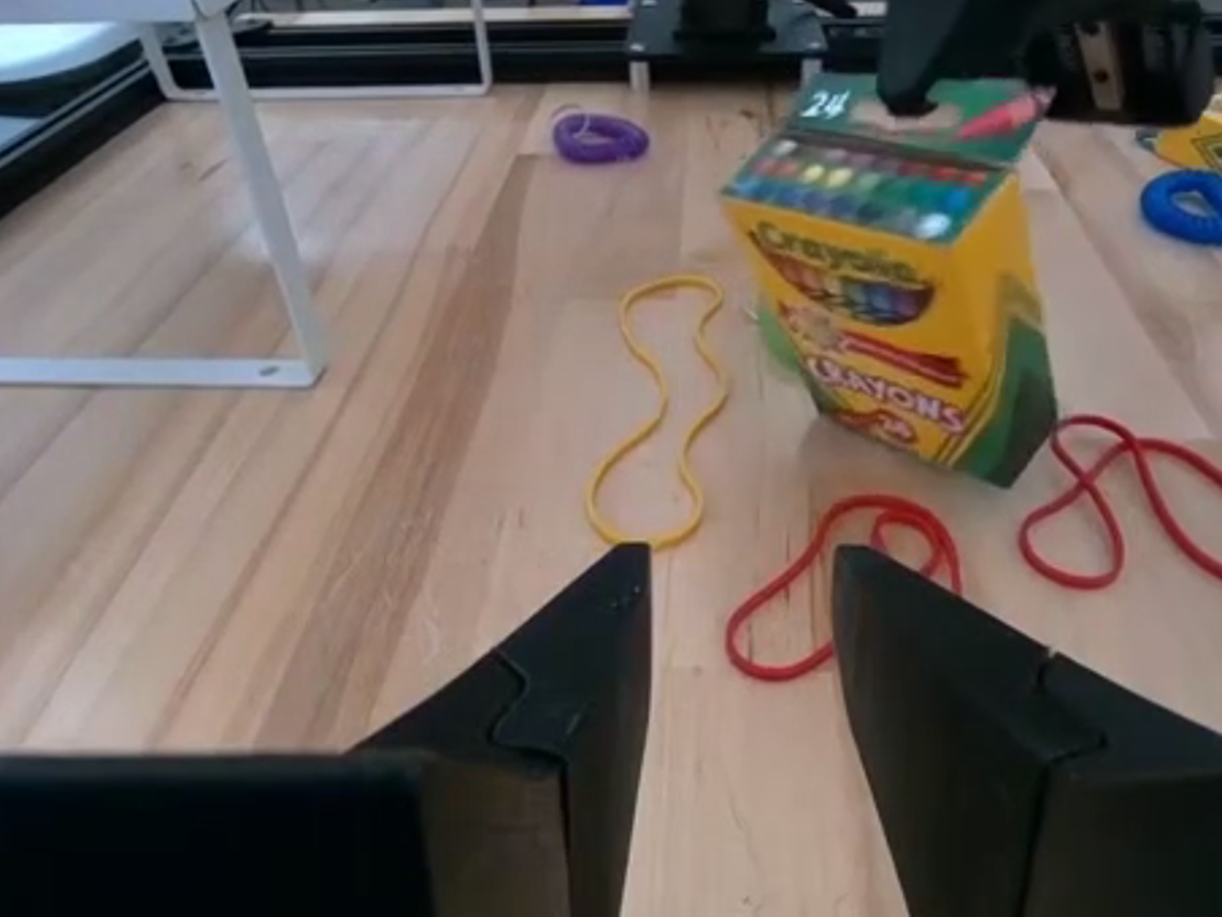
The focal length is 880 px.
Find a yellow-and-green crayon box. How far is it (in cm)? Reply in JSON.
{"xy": [893, 266], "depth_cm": 21.5}
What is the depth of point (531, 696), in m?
0.07
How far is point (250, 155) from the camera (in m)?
0.27
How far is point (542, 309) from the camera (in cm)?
35.4
